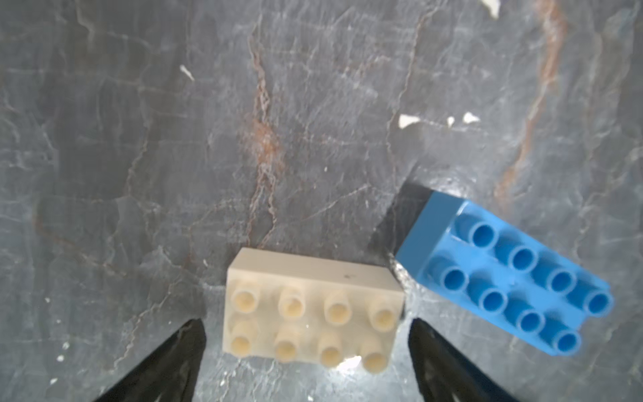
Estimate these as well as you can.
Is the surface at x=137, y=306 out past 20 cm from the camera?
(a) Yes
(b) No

b

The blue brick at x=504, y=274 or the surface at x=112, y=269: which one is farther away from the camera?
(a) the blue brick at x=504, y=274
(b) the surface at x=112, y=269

b

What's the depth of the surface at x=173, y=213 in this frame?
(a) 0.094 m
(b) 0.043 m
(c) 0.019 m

a

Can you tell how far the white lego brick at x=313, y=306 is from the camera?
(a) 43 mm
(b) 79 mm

b

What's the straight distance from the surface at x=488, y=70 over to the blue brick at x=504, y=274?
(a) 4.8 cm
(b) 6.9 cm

b

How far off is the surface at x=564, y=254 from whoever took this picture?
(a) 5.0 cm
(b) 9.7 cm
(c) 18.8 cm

b

